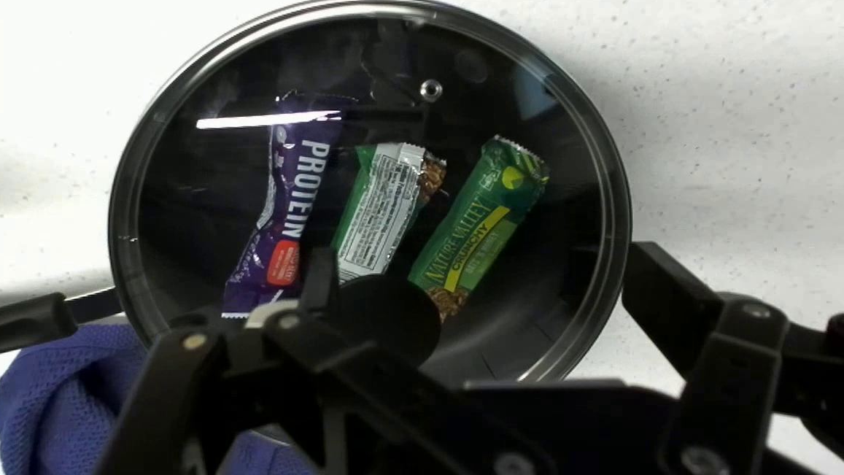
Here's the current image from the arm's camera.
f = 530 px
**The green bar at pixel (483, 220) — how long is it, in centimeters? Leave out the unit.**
10.4

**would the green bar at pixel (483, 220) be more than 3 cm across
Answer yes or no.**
yes

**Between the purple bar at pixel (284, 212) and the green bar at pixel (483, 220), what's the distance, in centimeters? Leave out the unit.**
11.8

